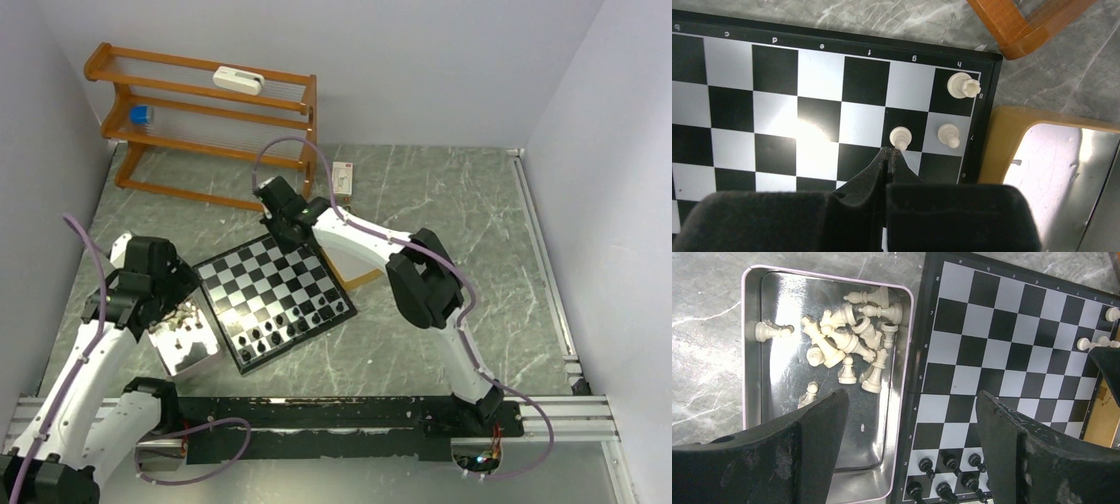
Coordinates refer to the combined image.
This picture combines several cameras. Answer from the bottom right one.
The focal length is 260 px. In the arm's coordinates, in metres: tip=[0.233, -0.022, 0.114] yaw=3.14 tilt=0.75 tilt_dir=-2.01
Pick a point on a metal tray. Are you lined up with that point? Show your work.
Metal tray: at (752, 338)
Where the gripper would land if it went straight down: (877, 361)
Offset right in the image: about -0.096 m
Offset up in the image: about 0.026 m
Image right, in the arm's axes = (cos(yaw), sin(yaw)) = (cos(3.14), sin(3.14)) = (-1.000, 0.002)
Image up, in the arm's axes = (-sin(yaw), cos(yaw)) = (-0.002, -1.000)
Move = offset right * image right + offset up * image up = -0.096 * (-1.000, 0.002) + 0.026 * (-0.002, -1.000) = (0.096, -0.026) m
Target = tip + move = (0.233, -0.022) + (0.096, -0.026) = (0.329, -0.048) m
Distance to move = sqrt(0.096^2 + (-0.026)^2) = 0.099 m
Lined up (within 0.02 m)? 0.099 >= 0.02, so no
